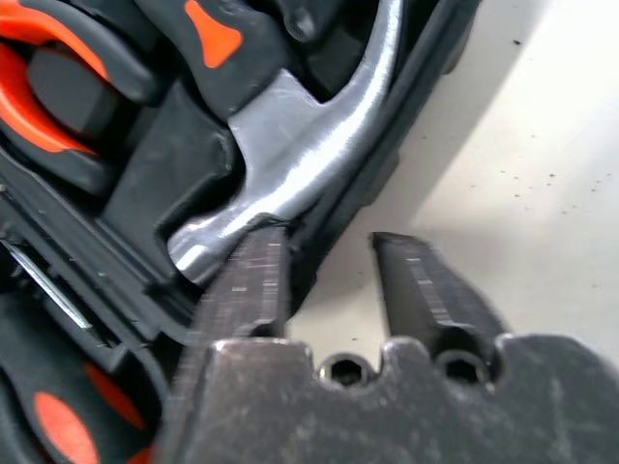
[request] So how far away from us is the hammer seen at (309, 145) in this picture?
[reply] In camera coordinates, the hammer seen at (309, 145) has a depth of 3.5in.
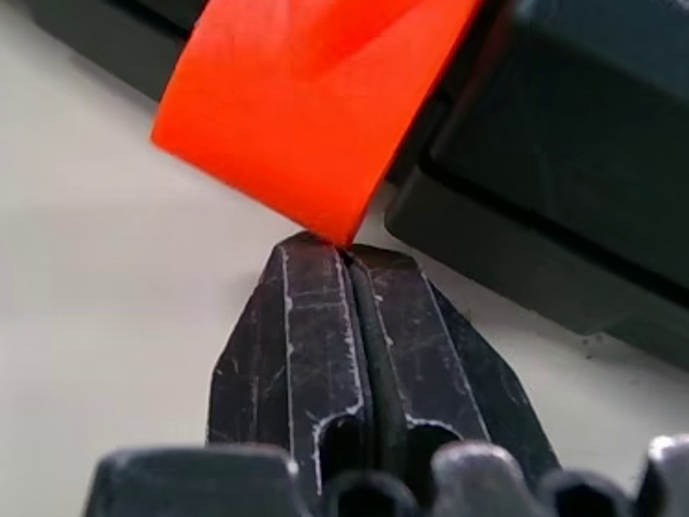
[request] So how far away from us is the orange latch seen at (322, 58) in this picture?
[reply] In camera coordinates, the orange latch seen at (322, 58) has a depth of 3.2in.
